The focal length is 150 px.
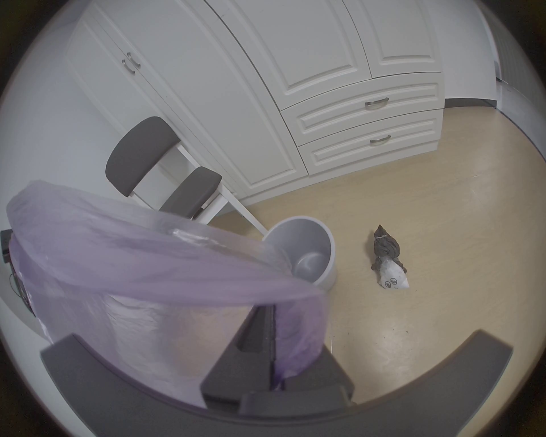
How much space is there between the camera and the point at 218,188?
0.450m

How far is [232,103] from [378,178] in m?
0.763

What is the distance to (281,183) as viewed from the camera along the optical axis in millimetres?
835

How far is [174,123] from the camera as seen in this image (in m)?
0.541

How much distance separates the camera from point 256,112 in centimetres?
52.6

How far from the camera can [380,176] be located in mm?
634

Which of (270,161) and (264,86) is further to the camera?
(270,161)

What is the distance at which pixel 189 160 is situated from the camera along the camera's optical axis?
2.123 ft

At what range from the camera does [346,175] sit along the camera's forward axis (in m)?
0.752

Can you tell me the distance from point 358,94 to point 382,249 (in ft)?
1.892

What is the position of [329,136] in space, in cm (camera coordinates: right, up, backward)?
(25.2, 36.9, -58.5)

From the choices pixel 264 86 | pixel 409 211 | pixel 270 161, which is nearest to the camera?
pixel 264 86

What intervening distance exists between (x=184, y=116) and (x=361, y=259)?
37.64 inches

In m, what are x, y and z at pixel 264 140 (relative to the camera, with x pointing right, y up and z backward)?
(-0.042, 0.360, -0.632)

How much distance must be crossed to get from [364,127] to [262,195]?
2.215 feet

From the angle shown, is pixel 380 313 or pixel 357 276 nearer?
pixel 380 313

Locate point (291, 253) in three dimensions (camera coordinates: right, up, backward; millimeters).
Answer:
(72, -135, -563)

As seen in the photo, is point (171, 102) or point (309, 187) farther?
point (309, 187)

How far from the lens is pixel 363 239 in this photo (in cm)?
52.9

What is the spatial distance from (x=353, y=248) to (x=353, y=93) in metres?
0.613

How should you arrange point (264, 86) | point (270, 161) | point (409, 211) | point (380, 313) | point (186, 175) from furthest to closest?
point (186, 175) → point (270, 161) → point (409, 211) → point (264, 86) → point (380, 313)

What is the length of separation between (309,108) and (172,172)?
0.830 m

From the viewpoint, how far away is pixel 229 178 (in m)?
0.824
